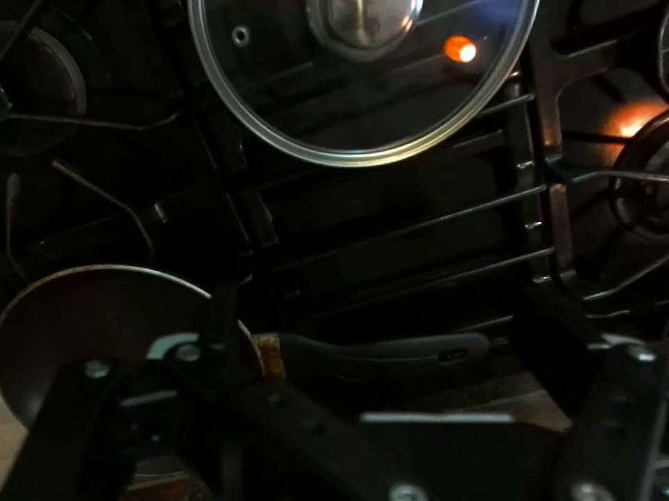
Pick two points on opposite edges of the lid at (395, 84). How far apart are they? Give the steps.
Real span ≈ 17.1 cm
Edges: (212, 84), (502, 84)
Apparent span = 502 - 212 = 290 px
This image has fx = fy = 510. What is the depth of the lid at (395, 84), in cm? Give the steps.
Depth = focal length * real span / apparent span = 510 * 17.1 / 290 = 30.1 cm
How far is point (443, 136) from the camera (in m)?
0.31
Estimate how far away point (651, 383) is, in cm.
10.3
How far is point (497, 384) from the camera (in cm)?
48.8
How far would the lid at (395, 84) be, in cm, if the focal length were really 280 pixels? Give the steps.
Depth = focal length * real span / apparent span = 280 * 17.1 / 290 = 16.5 cm
